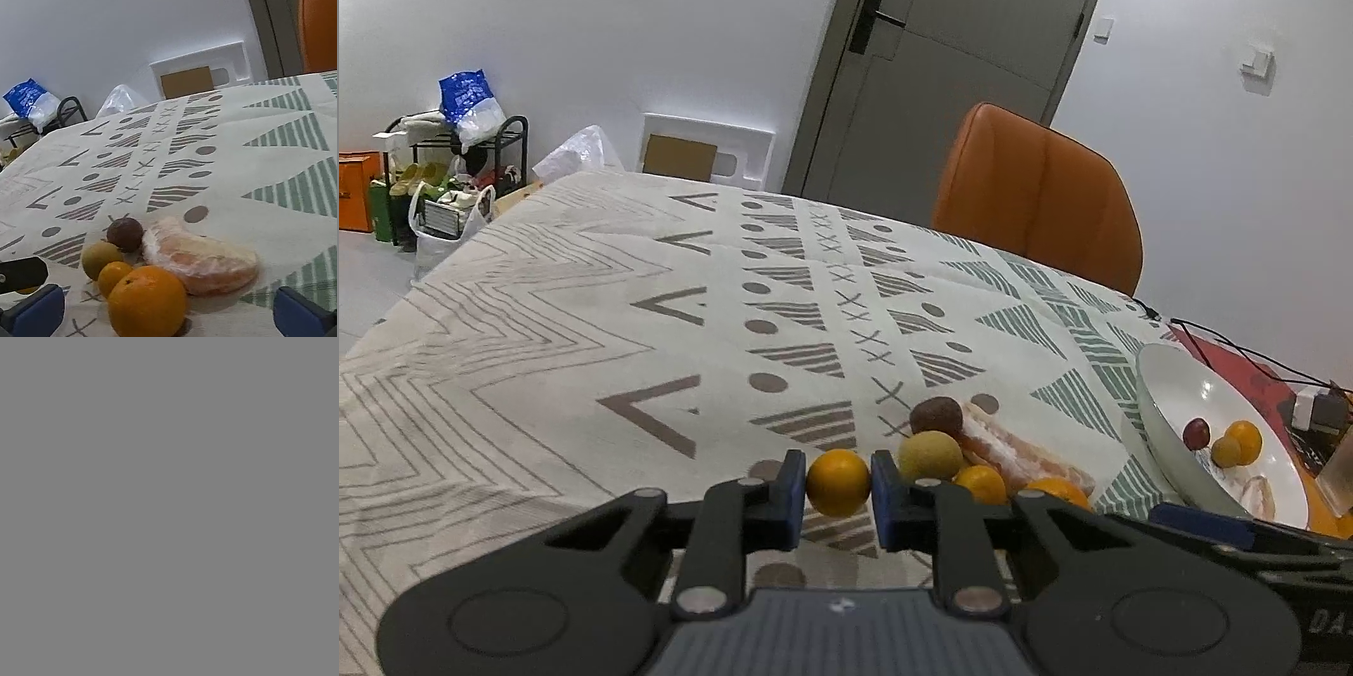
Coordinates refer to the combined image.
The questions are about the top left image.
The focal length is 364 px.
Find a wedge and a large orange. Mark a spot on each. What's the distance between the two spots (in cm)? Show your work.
Wedge: at (201, 262), depth ~ 19.8 cm
Large orange: at (147, 304), depth ~ 16.9 cm
Difference across the image ~ 3.2 cm
Depth difference = 19.8 - 16.9 = 2.9 cm
Straight-line distance = sqrt(difference across the image**2 + depth difference**2) = sqrt(3.2**2 + 2.9**2) = 4.3 cm
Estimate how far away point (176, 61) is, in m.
1.59
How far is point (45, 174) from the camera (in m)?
0.43
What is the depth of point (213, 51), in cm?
152.7
